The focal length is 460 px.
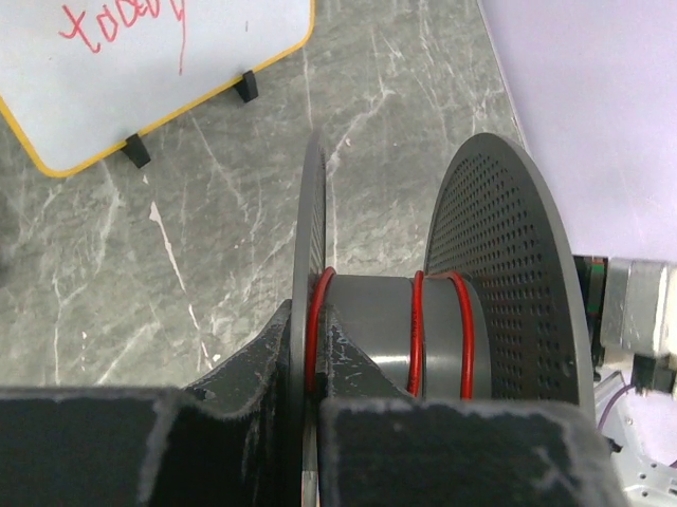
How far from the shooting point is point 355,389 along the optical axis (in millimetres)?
79

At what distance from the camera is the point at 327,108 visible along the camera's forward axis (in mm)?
593

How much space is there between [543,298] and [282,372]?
3.02 inches

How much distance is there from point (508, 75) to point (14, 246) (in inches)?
31.21

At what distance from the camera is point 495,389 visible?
0.15m

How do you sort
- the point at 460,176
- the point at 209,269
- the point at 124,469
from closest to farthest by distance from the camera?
the point at 124,469, the point at 460,176, the point at 209,269

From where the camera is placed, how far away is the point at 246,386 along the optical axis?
7.9 centimetres

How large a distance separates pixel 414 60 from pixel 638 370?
0.58 m

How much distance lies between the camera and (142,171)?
1.542ft

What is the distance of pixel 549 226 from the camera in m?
0.12

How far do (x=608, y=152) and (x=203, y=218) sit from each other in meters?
0.63

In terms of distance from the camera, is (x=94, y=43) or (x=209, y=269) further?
(x=209, y=269)

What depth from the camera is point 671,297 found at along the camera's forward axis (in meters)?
0.20

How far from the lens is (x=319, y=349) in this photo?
0.11 metres

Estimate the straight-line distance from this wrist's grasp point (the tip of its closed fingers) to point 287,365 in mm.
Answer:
59

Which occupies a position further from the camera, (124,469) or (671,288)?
(671,288)

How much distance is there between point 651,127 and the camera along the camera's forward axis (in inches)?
26.11

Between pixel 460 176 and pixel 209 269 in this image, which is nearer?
pixel 460 176

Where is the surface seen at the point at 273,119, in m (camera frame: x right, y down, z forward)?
(-0.079, -0.162, 0.553)

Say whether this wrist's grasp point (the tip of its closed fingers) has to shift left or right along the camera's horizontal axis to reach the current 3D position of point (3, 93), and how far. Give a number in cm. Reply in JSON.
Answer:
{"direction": "left", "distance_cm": 24.1}

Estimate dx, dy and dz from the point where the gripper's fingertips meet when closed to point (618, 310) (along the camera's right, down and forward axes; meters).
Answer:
(0.136, 0.007, 0.058)

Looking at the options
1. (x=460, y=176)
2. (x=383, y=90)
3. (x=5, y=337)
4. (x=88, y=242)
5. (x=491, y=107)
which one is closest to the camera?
(x=460, y=176)

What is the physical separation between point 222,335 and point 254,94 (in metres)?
0.27

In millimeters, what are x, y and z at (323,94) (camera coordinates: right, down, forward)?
(-20, -206, 592)

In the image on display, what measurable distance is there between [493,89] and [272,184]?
0.44 meters

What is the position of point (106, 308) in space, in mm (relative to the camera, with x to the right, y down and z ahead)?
(-225, 54, 436)

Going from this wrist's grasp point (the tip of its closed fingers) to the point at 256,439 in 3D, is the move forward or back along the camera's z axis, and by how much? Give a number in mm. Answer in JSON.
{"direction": "back", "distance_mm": 104}
